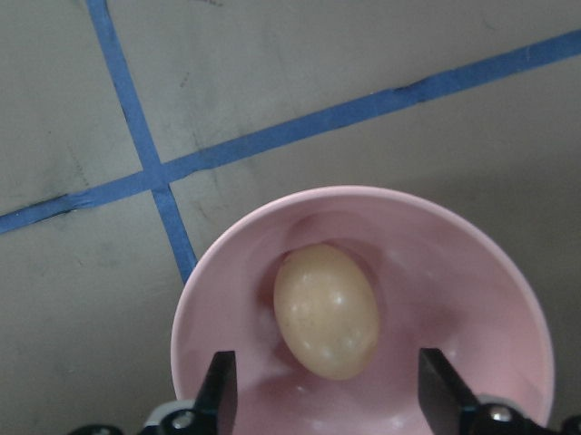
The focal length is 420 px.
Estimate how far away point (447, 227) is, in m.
0.143
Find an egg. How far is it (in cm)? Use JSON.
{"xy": [325, 304], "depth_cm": 17.0}
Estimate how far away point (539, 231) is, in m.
0.185
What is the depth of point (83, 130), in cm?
21.3
